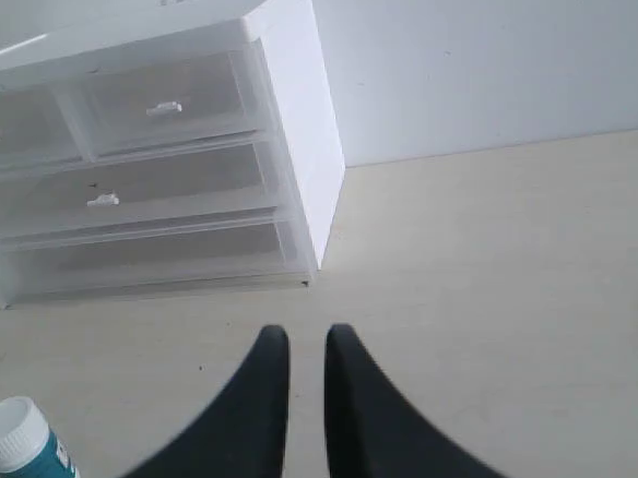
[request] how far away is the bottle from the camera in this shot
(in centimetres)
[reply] 31.7
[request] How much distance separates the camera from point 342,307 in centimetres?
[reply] 44.2
